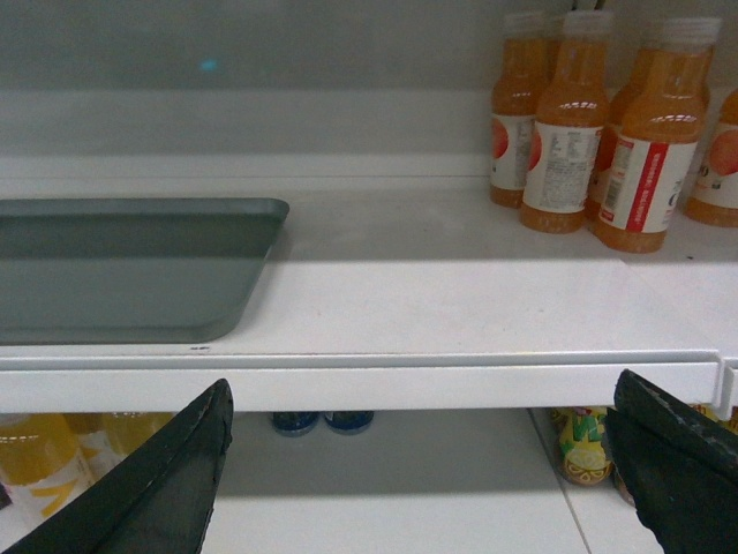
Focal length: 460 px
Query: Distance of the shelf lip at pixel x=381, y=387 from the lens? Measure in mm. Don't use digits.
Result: Three hundred millimetres.
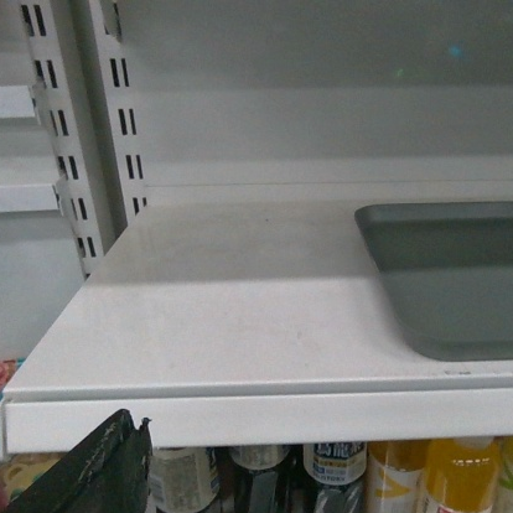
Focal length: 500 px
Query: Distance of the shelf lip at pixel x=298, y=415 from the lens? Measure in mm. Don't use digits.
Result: Two hundred eighty-nine millimetres.
